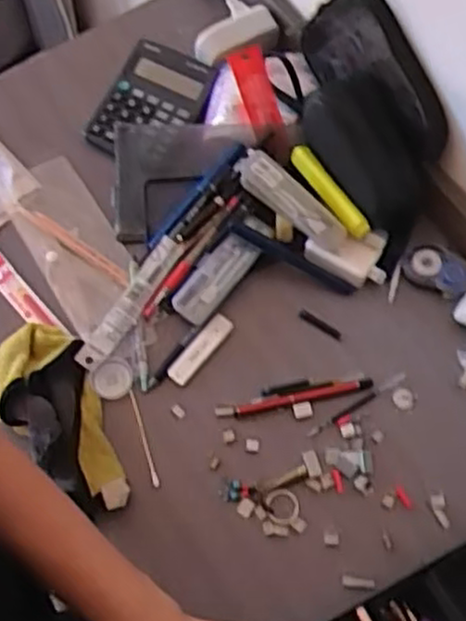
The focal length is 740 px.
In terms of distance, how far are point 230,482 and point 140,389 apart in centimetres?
12.2

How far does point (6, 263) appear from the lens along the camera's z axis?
0.746m

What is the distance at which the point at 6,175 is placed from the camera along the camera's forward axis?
2.539 feet

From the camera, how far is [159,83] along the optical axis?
82.2 cm

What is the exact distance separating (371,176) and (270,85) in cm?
13.6

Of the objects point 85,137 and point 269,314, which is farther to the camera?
point 85,137

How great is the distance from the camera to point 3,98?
0.843m

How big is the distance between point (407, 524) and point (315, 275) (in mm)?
254

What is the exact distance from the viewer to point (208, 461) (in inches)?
26.44

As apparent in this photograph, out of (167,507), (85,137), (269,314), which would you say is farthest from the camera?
(85,137)

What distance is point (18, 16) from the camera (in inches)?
54.51

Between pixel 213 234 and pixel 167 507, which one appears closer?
pixel 167 507

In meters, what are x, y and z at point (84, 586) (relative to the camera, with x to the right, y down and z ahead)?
(-0.090, 0.168, 0.440)

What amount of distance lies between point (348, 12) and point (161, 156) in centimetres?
23.1

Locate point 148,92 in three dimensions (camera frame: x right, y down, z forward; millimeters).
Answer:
(-92, -236, 813)

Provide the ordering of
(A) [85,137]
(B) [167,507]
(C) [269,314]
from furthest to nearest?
(A) [85,137] > (C) [269,314] > (B) [167,507]

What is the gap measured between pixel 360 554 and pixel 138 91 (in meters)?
0.529

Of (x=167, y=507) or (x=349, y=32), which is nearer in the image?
(x=167, y=507)

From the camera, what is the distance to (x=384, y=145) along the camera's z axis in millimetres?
731

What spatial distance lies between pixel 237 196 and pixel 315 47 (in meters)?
0.171

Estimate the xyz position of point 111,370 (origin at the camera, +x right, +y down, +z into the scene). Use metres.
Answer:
(-0.116, 0.057, 0.702)

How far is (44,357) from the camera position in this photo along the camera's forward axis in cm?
69.0

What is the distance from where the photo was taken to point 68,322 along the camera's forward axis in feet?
2.357
